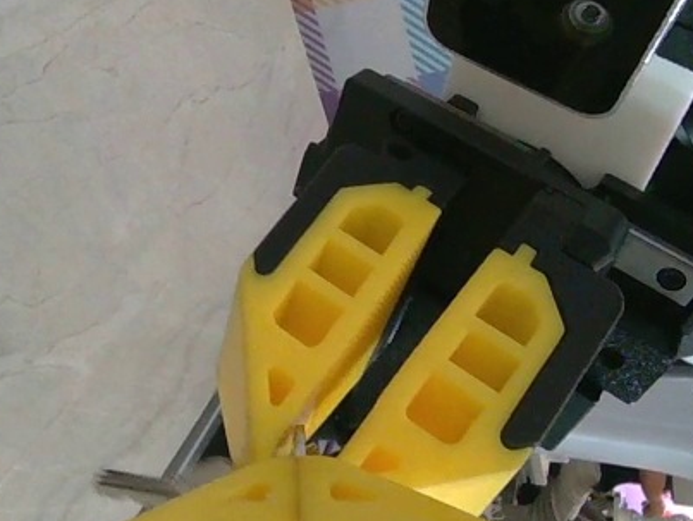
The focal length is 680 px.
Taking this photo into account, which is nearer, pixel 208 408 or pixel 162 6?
pixel 162 6

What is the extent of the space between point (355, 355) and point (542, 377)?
0.034 metres

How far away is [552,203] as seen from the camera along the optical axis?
140mm

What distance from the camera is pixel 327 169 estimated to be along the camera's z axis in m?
0.141

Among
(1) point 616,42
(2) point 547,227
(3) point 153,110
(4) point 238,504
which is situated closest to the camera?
(4) point 238,504

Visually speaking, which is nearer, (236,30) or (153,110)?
(153,110)

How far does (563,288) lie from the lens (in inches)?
5.13

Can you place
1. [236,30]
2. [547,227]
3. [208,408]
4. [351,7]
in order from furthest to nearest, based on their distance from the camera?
1. [351,7]
2. [236,30]
3. [208,408]
4. [547,227]

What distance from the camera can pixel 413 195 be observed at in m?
0.140

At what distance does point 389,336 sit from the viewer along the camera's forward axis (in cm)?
17.6

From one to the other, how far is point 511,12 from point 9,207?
279 millimetres

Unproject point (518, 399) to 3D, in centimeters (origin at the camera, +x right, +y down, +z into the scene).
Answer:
(2.9, 2.4, 11.9)

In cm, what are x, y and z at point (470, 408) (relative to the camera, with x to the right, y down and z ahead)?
(2.1, 2.5, 11.9)

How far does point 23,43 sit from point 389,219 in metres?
0.278

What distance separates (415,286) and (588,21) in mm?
80

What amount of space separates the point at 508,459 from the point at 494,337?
2.1 cm

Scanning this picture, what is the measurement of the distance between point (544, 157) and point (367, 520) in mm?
109

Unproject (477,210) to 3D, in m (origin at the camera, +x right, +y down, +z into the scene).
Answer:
(0.030, -0.011, 0.157)

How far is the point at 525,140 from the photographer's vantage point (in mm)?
164

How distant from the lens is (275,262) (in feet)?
0.422

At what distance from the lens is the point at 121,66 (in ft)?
1.301

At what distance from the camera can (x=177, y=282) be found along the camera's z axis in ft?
1.443
